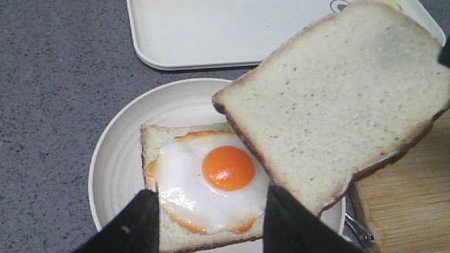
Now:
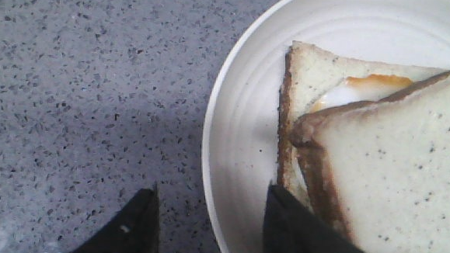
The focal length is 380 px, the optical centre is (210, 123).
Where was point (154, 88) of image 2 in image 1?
[61, 173]
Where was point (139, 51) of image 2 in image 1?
[48, 154]
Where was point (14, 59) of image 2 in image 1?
out of view
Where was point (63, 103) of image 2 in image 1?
[1, 195]
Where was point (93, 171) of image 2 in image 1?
[26, 232]
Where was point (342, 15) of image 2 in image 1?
[171, 105]
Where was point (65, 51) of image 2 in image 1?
out of view
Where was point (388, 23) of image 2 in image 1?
[201, 104]
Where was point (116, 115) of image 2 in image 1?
[37, 194]
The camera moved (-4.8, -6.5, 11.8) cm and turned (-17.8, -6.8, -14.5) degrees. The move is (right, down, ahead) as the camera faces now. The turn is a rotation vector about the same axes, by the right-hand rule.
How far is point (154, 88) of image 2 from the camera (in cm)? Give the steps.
In image 1: (61, 173)
Lens distortion: small
Corrected for the turn = (61, 173) rotated by (17.8, 6.8, 14.5) degrees = (115, 22)
Parallax in y = 22 − 88 = -66 px
Pixels from centre = 22 − 123 = -101 px
Depth = (focal length × move down − pixels from centre × move ahead) / parallax = (380 × (-6.5) − (-101) × 11.8) / (-66) = (-2470 − (-1191.8)) / (-66) = -1278.2 / (-66) = 19.4 cm
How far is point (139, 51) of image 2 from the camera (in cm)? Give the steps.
In image 1: (48, 154)
Lens distortion: small
Corrected for the turn = (48, 154) rotated by (17.8, 6.8, 14.5) degrees = (106, 0)
Parallax in y = 0 − 51 = -51 px
Pixels from centre = 0 − 123 = -123 px
Depth = (focal length × move down − pixels from centre × move ahead) / parallax = (380 × (-6.5) − (-123) × 11.8) / (-51) = (-2470 − (-1451.4)) / (-51) = -1018.6 / (-51) = 20.0 cm
